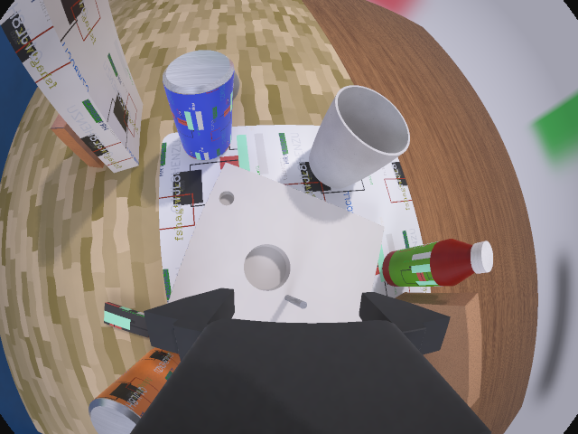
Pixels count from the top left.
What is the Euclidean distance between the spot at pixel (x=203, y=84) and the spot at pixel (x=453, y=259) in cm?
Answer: 27.3
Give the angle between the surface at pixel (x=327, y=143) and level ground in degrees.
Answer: 87
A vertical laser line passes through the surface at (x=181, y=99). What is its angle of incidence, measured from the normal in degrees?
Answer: 90
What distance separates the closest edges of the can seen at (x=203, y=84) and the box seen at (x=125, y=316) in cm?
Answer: 19.3
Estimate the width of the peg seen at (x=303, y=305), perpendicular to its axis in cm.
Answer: 0.6
